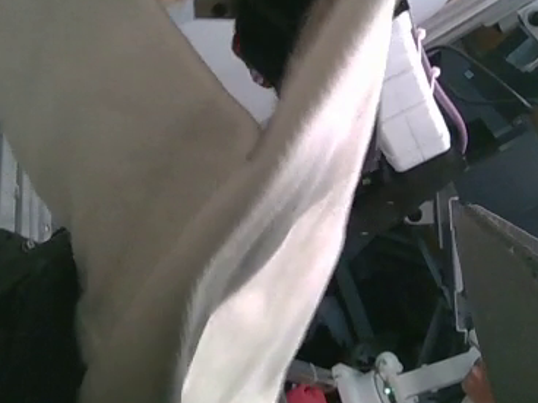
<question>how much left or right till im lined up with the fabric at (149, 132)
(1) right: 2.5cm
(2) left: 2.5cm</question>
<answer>(2) left: 2.5cm</answer>
